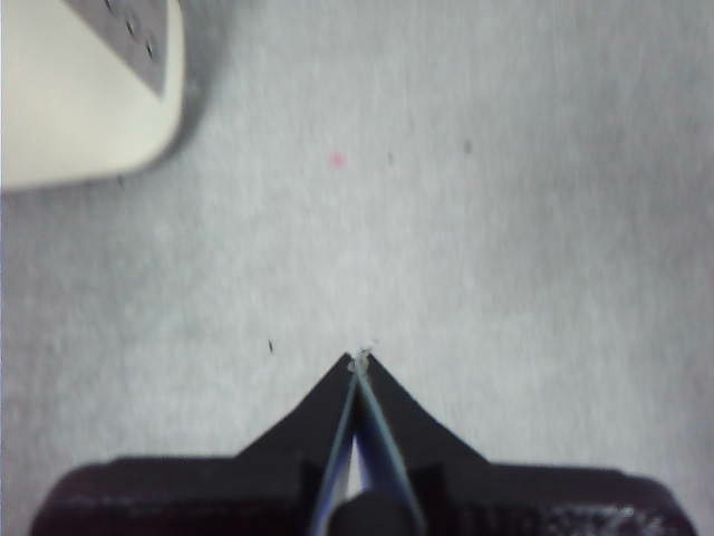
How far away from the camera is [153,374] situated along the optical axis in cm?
33.6

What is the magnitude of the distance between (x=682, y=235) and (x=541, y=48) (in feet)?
0.504

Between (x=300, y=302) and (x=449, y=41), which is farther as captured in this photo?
(x=449, y=41)

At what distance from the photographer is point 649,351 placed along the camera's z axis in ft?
0.984

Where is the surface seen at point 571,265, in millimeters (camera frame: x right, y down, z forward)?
(129, -1, 315)

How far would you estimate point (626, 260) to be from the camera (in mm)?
311

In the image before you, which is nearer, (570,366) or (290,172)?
(570,366)

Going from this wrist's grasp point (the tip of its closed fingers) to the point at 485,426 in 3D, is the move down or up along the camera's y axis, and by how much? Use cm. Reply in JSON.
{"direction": "down", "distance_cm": 7.0}

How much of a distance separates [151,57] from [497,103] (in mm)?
223

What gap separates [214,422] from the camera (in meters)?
0.324

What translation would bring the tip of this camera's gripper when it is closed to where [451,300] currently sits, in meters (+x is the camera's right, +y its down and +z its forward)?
(0.055, -0.004, 0.187)

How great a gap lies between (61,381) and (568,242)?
34.7 centimetres

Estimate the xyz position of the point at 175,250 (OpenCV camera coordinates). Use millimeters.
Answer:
(-132, -11, 350)

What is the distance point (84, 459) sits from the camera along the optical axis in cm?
33.0

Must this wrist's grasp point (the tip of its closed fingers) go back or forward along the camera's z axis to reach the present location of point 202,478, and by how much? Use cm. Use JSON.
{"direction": "back", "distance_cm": 7.9}

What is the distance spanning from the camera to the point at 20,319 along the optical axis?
35.5cm

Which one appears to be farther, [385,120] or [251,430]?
[385,120]

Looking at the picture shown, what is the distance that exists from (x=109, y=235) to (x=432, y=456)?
0.342 metres

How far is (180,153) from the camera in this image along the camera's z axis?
365 mm

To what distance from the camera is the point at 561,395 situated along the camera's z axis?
30.1 centimetres

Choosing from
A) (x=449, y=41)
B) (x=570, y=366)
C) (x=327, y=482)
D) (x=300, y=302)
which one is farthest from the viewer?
(x=449, y=41)

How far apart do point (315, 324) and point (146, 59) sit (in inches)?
7.51

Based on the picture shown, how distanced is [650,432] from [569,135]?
189 millimetres

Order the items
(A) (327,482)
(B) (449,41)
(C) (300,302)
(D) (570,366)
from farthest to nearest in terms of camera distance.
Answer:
(B) (449,41)
(C) (300,302)
(D) (570,366)
(A) (327,482)

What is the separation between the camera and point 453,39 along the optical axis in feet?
1.167

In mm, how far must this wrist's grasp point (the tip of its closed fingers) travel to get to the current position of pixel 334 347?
193

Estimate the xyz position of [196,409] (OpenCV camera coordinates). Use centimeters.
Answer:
(-10.9, 9.3, 32.7)
